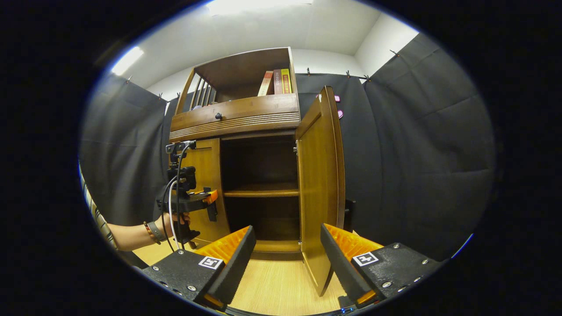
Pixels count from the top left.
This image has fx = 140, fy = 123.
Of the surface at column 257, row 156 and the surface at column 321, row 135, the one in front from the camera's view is the surface at column 321, row 135.
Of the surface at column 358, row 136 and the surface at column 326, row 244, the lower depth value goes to the surface at column 326, row 244.
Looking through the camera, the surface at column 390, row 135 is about 79.3 centimeters away.
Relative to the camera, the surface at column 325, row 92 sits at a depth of 16.4 centimeters.
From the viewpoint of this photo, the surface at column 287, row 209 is 82.2 centimeters away.
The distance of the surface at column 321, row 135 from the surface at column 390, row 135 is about 95.7 centimeters.
